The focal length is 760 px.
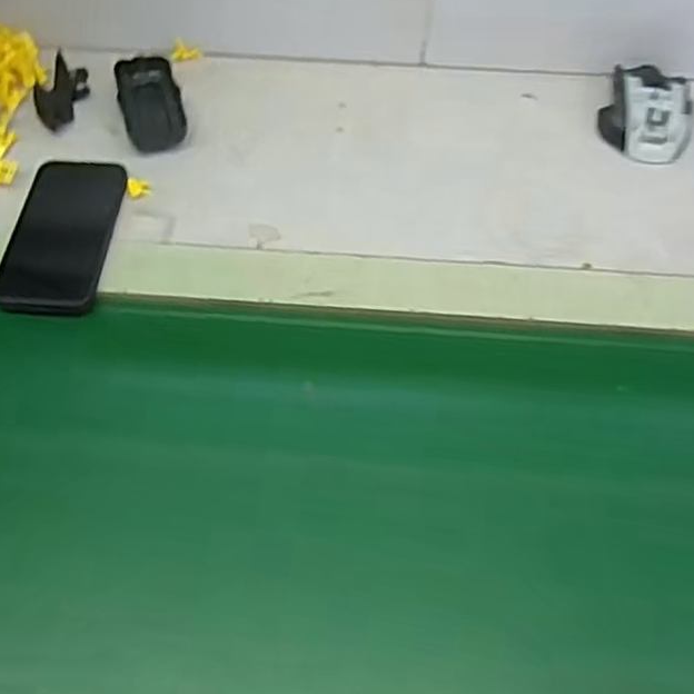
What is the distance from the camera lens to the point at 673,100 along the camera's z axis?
0.652 m

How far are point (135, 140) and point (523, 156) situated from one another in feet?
1.074

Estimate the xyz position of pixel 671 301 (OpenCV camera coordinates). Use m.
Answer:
(0.236, -0.035, 0.579)

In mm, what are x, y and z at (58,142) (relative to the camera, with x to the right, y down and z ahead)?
(-242, -172, 613)

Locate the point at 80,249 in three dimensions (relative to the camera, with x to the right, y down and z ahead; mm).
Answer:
(-201, -74, 557)

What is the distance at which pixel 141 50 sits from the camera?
25.80 inches

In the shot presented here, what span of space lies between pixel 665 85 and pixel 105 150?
18.77 inches

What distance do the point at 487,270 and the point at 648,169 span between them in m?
0.180

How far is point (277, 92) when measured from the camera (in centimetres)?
67.3

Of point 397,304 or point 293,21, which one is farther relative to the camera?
point 293,21

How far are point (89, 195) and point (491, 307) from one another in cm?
32.0

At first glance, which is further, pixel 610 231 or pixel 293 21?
pixel 293 21

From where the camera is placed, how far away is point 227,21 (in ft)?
2.179

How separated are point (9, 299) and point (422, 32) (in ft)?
1.394

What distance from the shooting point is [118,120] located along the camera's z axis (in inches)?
24.77

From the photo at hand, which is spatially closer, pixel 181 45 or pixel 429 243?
pixel 429 243

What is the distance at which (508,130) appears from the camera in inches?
26.03

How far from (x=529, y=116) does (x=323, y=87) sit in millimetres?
185

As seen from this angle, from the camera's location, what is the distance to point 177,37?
663mm

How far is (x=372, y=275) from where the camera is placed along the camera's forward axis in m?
0.581

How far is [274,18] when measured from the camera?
2.195 feet
